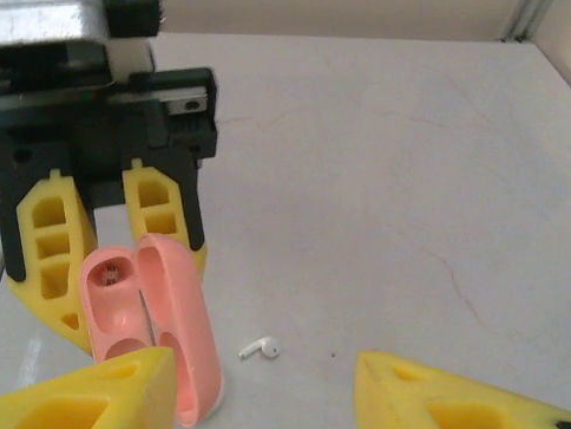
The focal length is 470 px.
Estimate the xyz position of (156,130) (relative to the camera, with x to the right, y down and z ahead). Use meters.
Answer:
(-0.048, -0.031, 0.169)

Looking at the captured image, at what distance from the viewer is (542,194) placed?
535 mm

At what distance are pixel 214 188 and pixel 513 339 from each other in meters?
0.31

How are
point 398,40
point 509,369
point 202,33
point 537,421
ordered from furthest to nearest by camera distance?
point 398,40
point 202,33
point 509,369
point 537,421

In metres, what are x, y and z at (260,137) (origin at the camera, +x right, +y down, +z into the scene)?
(-0.030, -0.090, 0.539)

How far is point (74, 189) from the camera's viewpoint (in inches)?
6.18

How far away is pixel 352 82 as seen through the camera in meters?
0.63

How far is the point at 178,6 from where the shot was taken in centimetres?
69.8

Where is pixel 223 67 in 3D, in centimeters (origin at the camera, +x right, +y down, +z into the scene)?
(-8.4, -19.8, 61.8)

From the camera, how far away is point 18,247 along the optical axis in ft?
0.49

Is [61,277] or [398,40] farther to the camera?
[398,40]

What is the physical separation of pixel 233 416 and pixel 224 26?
0.60 m

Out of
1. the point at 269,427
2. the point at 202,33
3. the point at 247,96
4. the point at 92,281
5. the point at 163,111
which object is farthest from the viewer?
the point at 202,33

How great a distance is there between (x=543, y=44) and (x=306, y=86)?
17.40 inches

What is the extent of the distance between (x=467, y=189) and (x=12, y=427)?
525 millimetres

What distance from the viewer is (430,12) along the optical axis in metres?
0.77

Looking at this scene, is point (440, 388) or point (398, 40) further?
point (398, 40)

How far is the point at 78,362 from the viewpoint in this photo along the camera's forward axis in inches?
13.95

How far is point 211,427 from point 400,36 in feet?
2.29

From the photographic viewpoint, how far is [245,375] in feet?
1.20

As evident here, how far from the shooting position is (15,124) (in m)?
0.16

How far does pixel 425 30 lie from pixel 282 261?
565 mm
